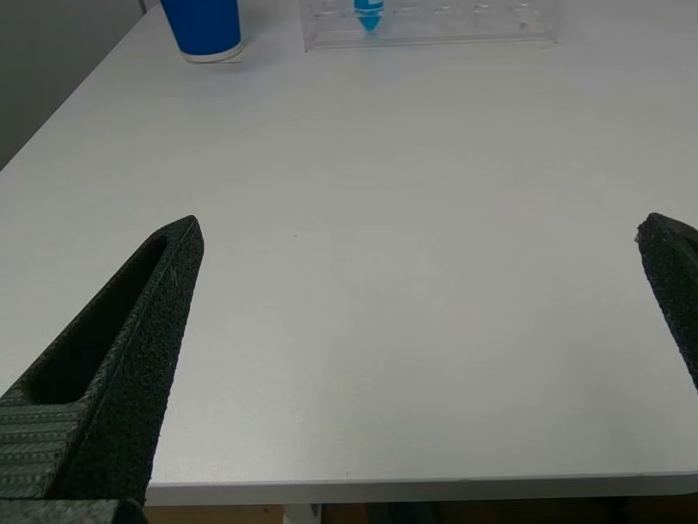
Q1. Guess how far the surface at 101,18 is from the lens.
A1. 73.0 cm

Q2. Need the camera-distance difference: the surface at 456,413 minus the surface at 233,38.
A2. -29.6 cm

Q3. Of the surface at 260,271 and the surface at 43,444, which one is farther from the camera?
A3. the surface at 260,271

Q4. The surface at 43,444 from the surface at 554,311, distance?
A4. 24.0 cm

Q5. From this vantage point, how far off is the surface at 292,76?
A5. 48.3 cm

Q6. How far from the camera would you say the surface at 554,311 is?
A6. 26.7 cm

